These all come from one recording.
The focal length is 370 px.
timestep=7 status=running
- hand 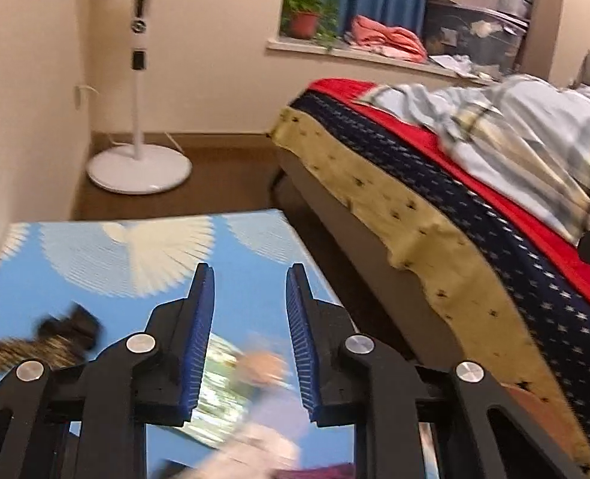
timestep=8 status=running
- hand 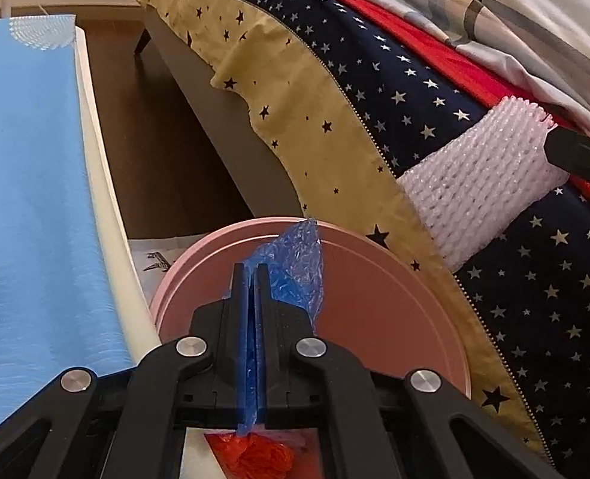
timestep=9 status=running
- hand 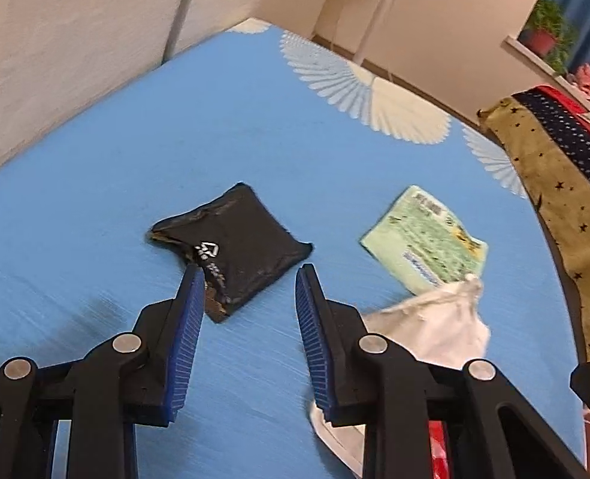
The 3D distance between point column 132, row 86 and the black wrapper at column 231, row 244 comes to 15.6 centimeters.
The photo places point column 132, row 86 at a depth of 24.8 centimeters.
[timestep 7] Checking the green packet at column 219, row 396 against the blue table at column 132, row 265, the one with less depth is the green packet.
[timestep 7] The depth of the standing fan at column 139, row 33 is 98.2 centimeters.
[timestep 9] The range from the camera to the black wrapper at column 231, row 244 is 20.5 centimeters.
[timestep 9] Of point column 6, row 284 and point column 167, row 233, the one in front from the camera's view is point column 6, row 284.
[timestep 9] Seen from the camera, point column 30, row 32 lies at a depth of 12.9 centimeters.
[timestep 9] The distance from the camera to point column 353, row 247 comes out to 25.3 centimeters.
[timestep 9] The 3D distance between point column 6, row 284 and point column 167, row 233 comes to 9.1 centimeters.
